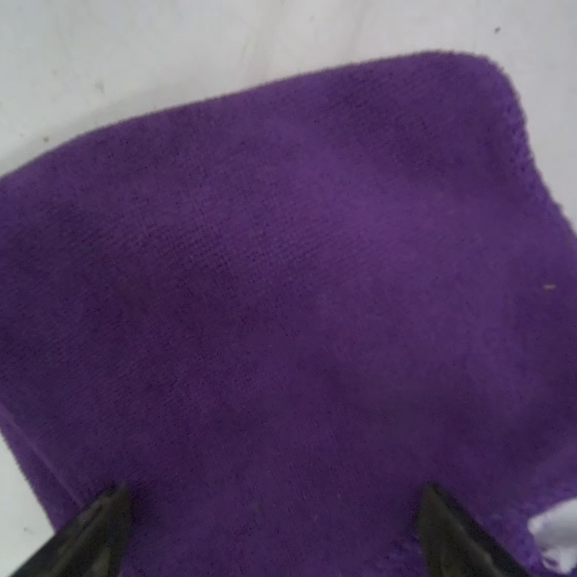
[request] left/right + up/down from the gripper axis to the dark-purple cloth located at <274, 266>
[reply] Left by 0.2 centimetres, up by 5.7 centimetres.
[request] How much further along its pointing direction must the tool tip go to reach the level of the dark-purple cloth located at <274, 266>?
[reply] Approx. 2.1 centimetres.
